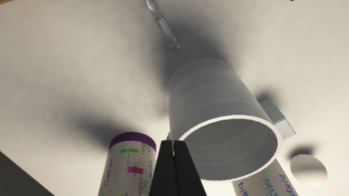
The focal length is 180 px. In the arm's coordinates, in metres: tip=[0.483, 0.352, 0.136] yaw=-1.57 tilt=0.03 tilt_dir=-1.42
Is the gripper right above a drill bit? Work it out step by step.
Drill bit: at (155, 11)
Where the gripper would land: (165, 66)
Gap right in the picture ~ -0.012 m
Gap up in the picture ~ 0.058 m
Picture right, in the arm's axes = (cos(yaw), sin(yaw)) = (cos(-1.57), sin(-1.57)) = (0.001, -1.000)
Picture up, in the arm's axes = (-sin(yaw), cos(yaw)) = (1.000, 0.001)
Move = gap right * picture right + gap up * picture up = -0.012 * (0.001, -1.000) + 0.058 * (1.000, 0.001) = (0.058, 0.012) m
Target = tip + move = (0.483, 0.352) + (0.058, 0.012) = (0.541, 0.364) m
Length of the move = sqrt(0.058**2 + 0.012**2) = 0.059 m
Lined up (within 0.02 m)? 0.059 >= 0.02, so no
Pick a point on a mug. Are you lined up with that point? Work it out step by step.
Mug: at (222, 140)
Where the gripper would land: (165, 66)
Gap right in the picture ~ 0.062 m
Gap up in the picture ~ -0.064 m
Picture right, in the arm's axes = (cos(yaw), sin(yaw)) = (cos(-1.57), sin(-1.57)) = (0.001, -1.000)
Picture up, in the arm's axes = (-sin(yaw), cos(yaw)) = (1.000, 0.001)
Move = gap right * picture right + gap up * picture up = 0.062 * (0.001, -1.000) + (-0.064) * (1.000, 0.001) = (-0.064, -0.062) m
Target = tip + move = (0.483, 0.352) + (-0.064, -0.062) = (0.419, 0.290) m
Length of the move = sqrt((-0.064)**2 + (-0.062)**2) = 0.089 m
Lined up (within 0.02 m)? 0.089 >= 0.02, so no
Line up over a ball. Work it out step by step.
Ball: at (308, 171)
Where the gripper would land: (165, 66)
Gap right in the picture ~ 0.202 m
Gap up in the picture ~ -0.145 m
Picture right, in the arm's axes = (cos(yaw), sin(yaw)) = (cos(-1.57), sin(-1.57)) = (0.001, -1.000)
Picture up, in the arm's axes = (-sin(yaw), cos(yaw)) = (1.000, 0.001)
Move = gap right * picture right + gap up * picture up = 0.202 * (0.001, -1.000) + (-0.145) * (1.000, 0.001) = (-0.145, -0.202) m
Target = tip + move = (0.483, 0.352) + (-0.145, -0.202) = (0.338, 0.150) m
Length of the move = sqrt((-0.145)**2 + (-0.202)**2) = 0.249 m
Already lined up (within 0.02 m)? 0.249 >= 0.02, so no
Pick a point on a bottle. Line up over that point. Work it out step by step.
Bottle: at (125, 184)
Where the gripper would land: (165, 66)
Gap right in the picture ~ -0.041 m
Gap up in the picture ~ -0.104 m
Picture right, in the arm's axes = (cos(yaw), sin(yaw)) = (cos(-1.57), sin(-1.57)) = (0.001, -1.000)
Picture up, in the arm's axes = (-sin(yaw), cos(yaw)) = (1.000, 0.001)
Move = gap right * picture right + gap up * picture up = -0.041 * (0.001, -1.000) + (-0.104) * (1.000, 0.001) = (-0.104, 0.041) m
Target = tip + move = (0.483, 0.352) + (-0.104, 0.041) = (0.379, 0.393) m
Length of the move = sqrt((-0.104)**2 + 0.041**2) = 0.112 m
Already lined up (within 0.02 m)? 0.112 >= 0.02, so no
